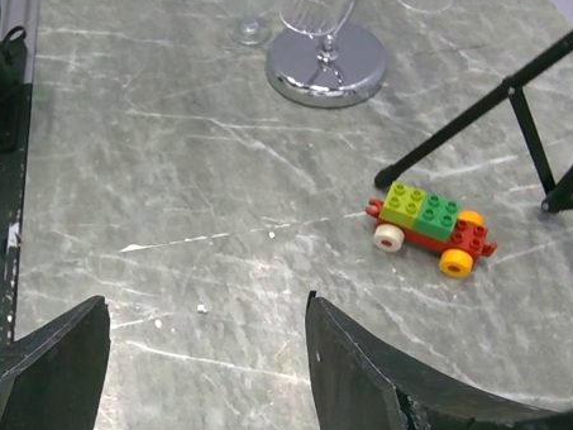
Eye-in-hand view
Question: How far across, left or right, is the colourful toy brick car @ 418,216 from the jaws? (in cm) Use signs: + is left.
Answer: -17.8

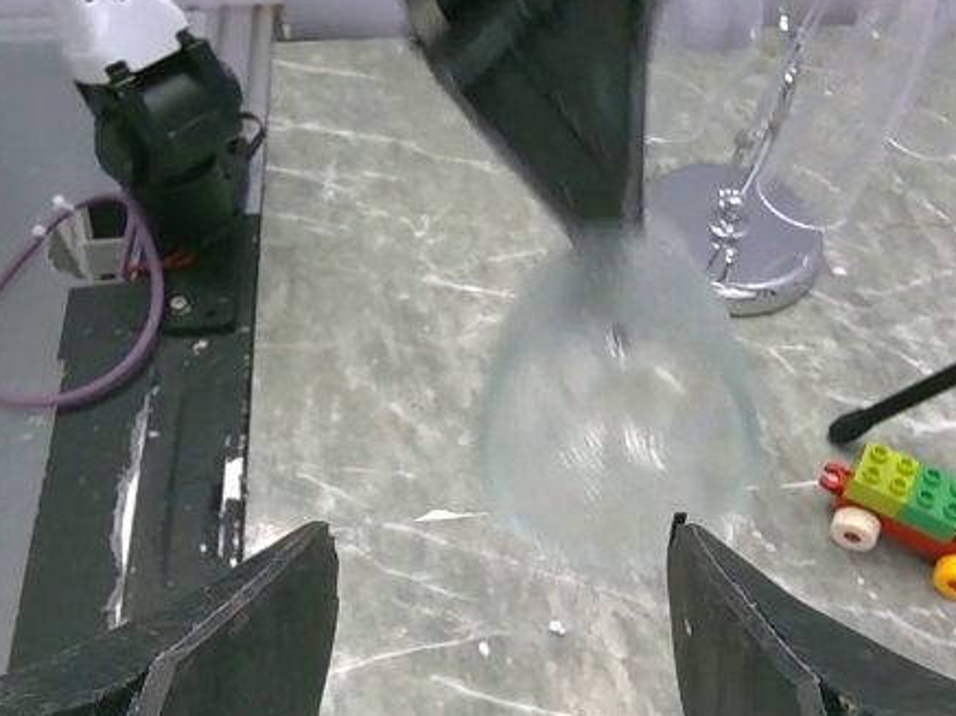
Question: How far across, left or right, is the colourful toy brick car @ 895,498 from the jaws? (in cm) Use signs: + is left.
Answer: -21.2

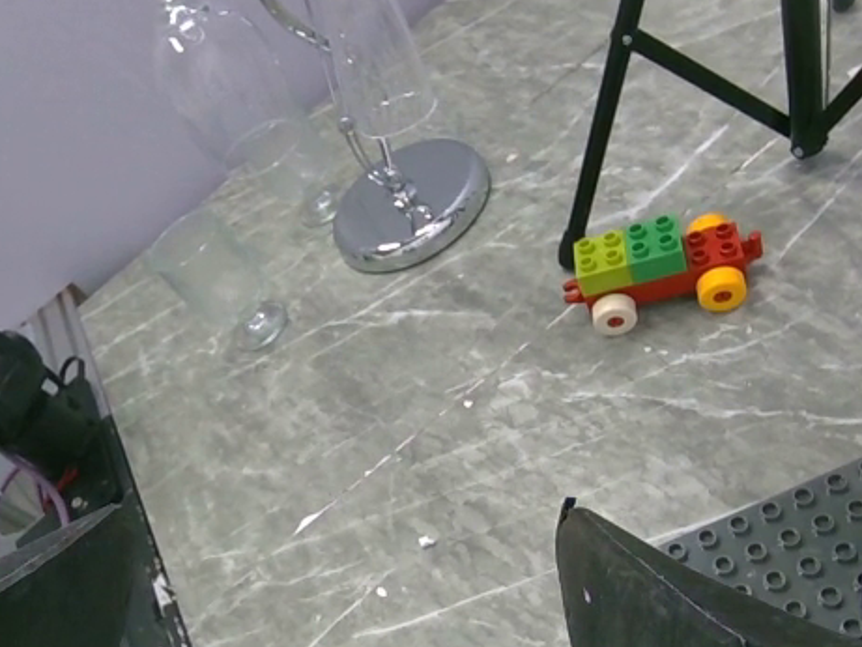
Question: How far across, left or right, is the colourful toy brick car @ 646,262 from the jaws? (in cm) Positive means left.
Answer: -17.0

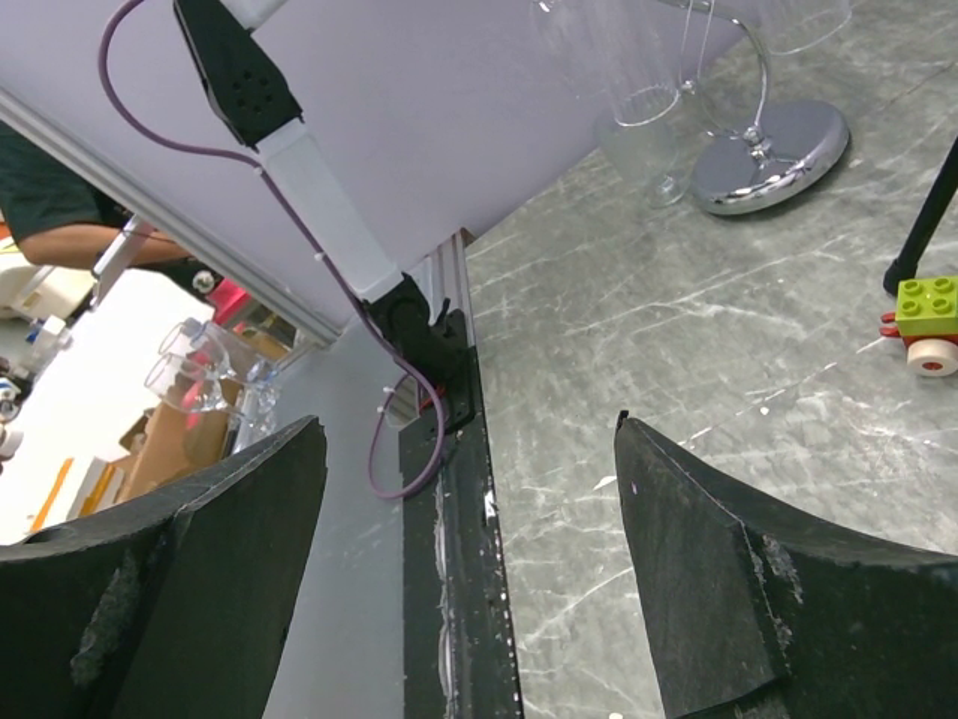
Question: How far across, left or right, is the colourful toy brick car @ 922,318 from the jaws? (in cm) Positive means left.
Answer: -27.4

